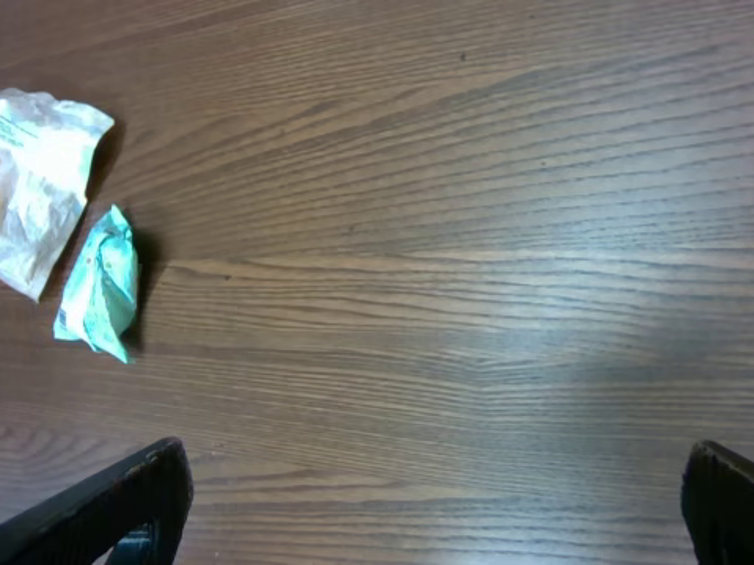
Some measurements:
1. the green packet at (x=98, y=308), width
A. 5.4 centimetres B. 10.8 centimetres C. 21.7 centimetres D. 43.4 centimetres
A
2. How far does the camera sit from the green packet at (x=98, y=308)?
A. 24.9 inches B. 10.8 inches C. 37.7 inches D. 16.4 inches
D
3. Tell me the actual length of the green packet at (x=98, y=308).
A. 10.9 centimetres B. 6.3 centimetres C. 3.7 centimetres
A
